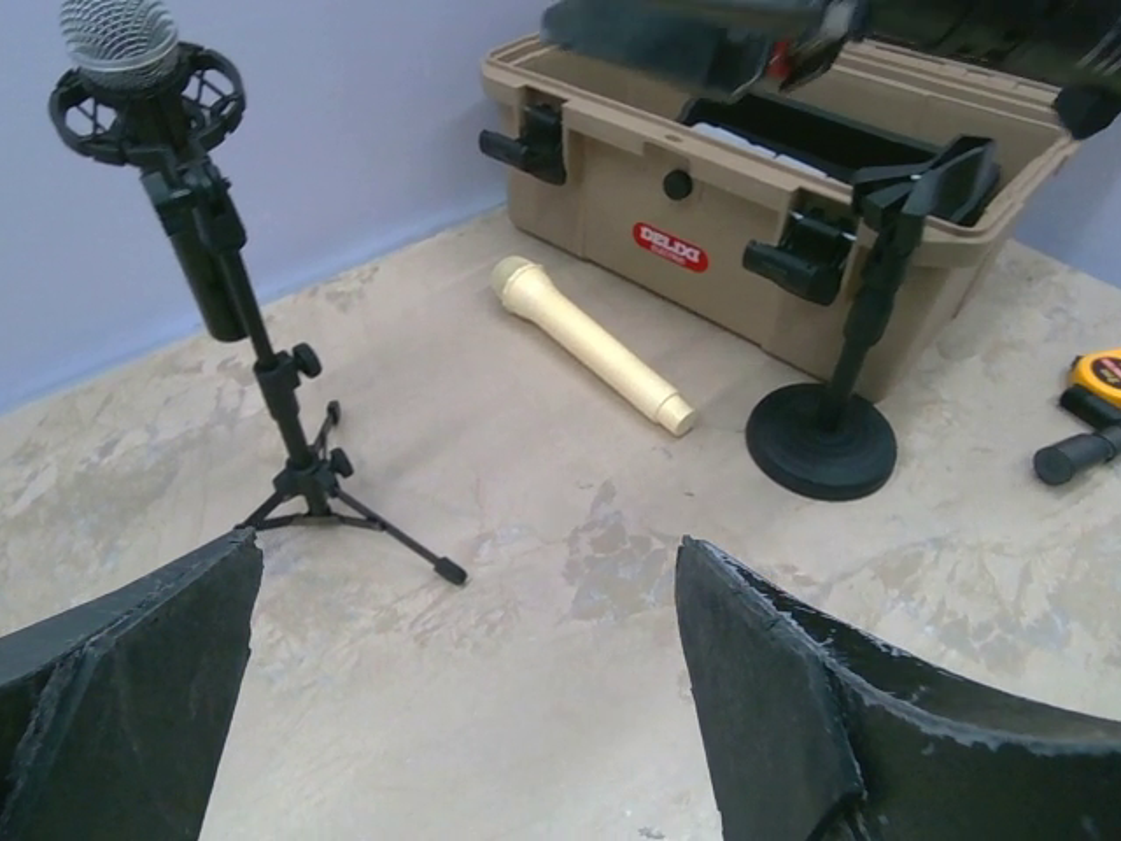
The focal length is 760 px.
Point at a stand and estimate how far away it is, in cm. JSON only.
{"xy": [820, 437], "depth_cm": 56.2}
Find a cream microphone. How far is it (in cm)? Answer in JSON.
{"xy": [536, 302], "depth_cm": 65.5}
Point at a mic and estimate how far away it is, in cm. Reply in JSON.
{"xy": [149, 97], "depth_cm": 35.7}
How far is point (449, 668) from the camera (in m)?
0.47
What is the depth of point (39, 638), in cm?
9.0
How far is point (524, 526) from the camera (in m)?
0.54
